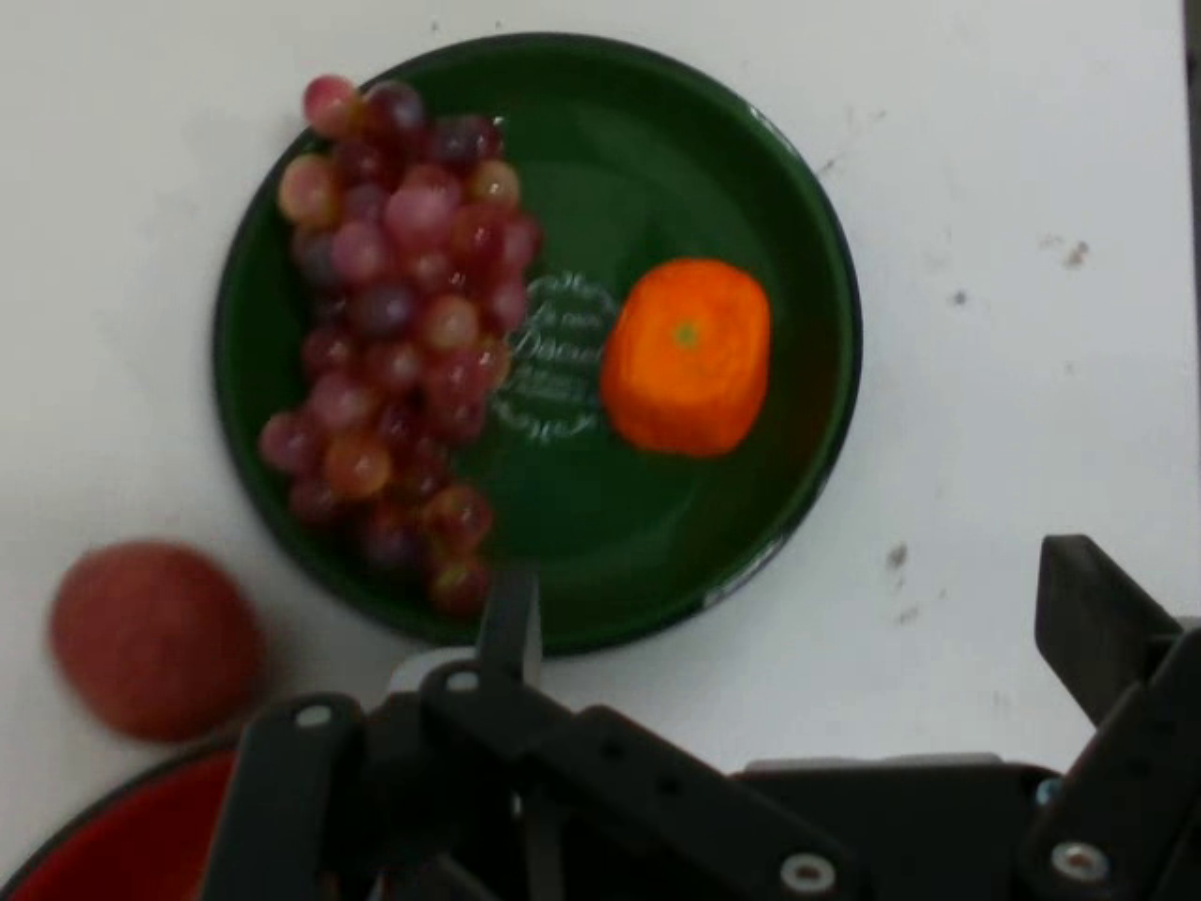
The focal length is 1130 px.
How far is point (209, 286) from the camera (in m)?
0.412
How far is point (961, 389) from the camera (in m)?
0.407
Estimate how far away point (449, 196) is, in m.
0.365
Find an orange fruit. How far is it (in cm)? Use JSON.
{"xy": [687, 355], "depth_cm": 35.7}
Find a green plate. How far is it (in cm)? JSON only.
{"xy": [789, 207], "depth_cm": 40.4}
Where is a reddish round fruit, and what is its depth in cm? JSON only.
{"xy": [151, 639], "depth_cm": 33.6}
